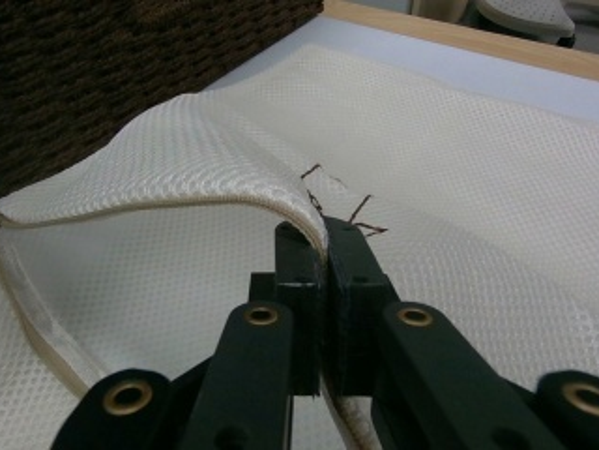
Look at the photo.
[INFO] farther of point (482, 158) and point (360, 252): point (482, 158)
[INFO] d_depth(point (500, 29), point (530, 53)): 1.204 m
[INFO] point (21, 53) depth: 0.211 m
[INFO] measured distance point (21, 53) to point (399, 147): 0.228 m
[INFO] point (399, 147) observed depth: 0.272 m
